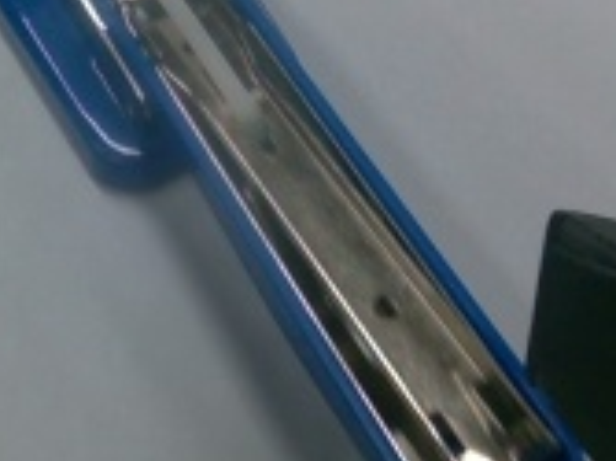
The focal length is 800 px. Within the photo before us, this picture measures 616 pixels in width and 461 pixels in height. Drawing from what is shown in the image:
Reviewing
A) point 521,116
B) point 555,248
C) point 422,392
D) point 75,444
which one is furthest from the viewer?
point 521,116

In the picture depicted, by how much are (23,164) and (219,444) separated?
70 millimetres

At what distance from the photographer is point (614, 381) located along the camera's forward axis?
8.9 centimetres

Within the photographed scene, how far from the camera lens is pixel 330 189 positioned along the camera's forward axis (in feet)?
0.420

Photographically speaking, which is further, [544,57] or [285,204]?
[544,57]

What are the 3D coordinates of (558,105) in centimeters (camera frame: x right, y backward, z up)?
(5.0, -17.9, 2.6)

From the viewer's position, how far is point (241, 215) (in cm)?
12.9

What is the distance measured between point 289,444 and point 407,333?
39 millimetres

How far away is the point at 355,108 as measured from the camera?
174 millimetres

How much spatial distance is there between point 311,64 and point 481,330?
0.257 ft

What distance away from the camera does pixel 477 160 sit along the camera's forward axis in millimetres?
172

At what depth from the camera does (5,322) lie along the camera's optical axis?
14.8 centimetres

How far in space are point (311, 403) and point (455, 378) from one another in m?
0.038

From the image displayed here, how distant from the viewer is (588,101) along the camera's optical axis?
18.0 centimetres

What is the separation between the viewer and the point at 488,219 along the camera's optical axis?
0.167 m

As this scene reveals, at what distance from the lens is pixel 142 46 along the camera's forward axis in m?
0.140

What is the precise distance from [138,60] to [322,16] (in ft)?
0.182

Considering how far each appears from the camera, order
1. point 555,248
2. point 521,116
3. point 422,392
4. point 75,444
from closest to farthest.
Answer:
point 555,248 → point 422,392 → point 75,444 → point 521,116

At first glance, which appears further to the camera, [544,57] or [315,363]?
[544,57]

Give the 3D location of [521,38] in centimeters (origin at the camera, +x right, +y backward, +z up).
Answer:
(4.5, -18.5, 4.2)

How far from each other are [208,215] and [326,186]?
40 mm

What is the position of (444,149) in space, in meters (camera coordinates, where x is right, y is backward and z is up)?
(0.027, -0.172, 0.017)
